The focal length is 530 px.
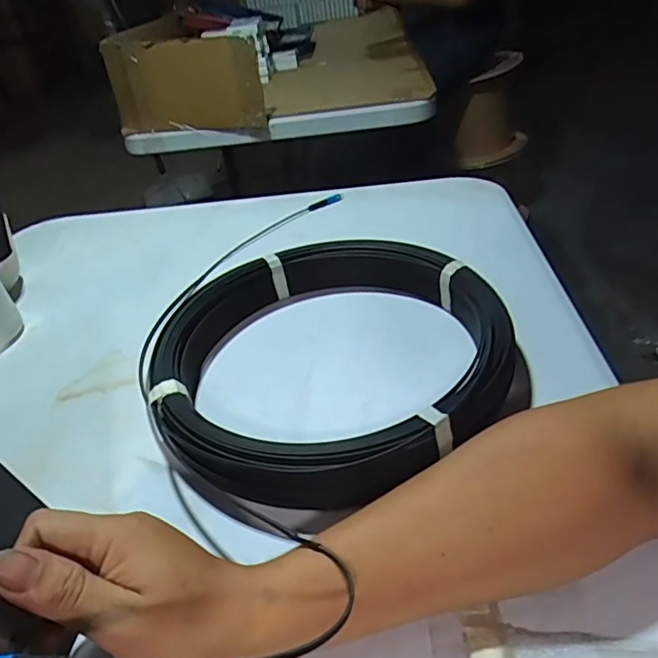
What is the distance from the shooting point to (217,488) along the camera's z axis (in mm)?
382

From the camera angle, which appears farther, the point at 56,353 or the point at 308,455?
the point at 56,353

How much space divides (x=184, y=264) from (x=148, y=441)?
27.9 cm

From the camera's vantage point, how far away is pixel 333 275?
1.864 ft

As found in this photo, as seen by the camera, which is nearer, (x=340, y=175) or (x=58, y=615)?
(x=58, y=615)

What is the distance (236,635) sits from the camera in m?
0.250

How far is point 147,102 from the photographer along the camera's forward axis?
3.557 feet

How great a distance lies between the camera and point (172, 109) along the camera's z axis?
1148 millimetres

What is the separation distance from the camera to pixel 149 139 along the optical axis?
43.44 inches

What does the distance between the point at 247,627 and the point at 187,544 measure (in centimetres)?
5.1

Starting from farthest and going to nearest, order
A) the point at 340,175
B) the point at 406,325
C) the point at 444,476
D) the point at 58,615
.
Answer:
the point at 340,175 → the point at 406,325 → the point at 444,476 → the point at 58,615

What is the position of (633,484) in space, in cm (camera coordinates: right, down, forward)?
(15.6, 8.0, 27.4)

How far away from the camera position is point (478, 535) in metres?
0.272

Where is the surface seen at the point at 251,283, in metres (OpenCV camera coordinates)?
(-0.081, -0.047, 0.552)

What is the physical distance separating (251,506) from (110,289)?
0.386 m

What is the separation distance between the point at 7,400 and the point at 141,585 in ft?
1.092

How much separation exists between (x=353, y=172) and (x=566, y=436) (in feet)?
3.619

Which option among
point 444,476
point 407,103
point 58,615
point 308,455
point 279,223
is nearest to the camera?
point 58,615

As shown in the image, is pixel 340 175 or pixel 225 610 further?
pixel 340 175

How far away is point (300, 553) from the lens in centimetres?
28.2

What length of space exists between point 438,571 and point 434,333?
26.4cm

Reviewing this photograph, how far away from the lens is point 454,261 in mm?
493

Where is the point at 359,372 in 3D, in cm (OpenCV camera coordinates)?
(2.7, 3.9, 47.1)
